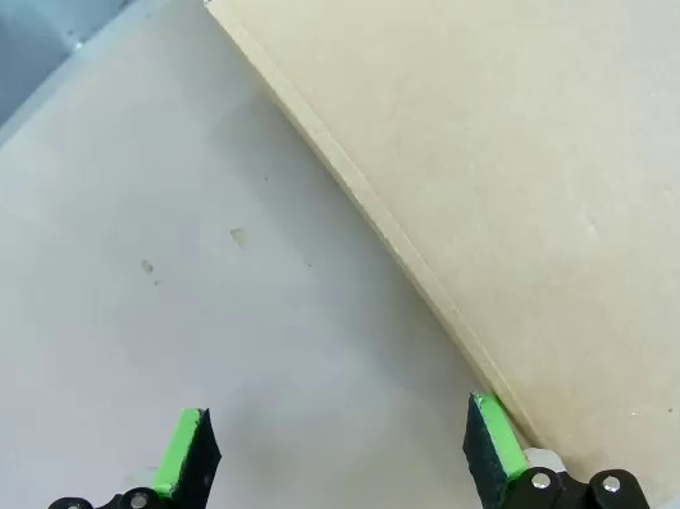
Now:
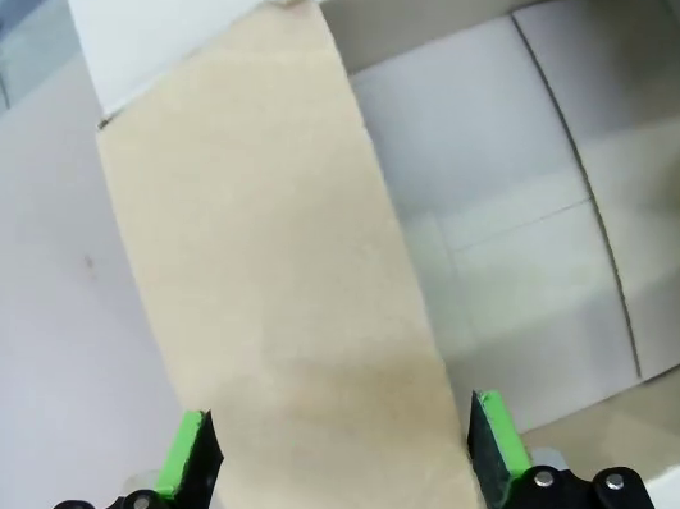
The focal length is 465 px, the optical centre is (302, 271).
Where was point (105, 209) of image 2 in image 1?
[162, 197]
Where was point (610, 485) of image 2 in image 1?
on the gripper
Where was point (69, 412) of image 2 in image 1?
hidden
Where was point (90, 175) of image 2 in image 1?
[134, 167]
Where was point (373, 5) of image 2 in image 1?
out of view
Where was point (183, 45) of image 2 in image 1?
out of view
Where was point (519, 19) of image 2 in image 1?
out of view
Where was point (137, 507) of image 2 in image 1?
on the gripper
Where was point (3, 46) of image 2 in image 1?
out of view
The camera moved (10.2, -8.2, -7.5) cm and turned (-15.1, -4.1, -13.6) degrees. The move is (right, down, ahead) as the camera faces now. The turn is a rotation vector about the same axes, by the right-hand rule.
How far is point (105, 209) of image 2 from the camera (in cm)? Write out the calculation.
Match in image 1: (162, 197)
Lens distortion: too large to triangulate
Depth ≈ 32.4 cm
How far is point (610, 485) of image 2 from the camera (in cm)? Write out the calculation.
Match in image 1: it moves with the camera, so can't triangulate
Depth ≈ 7.9 cm
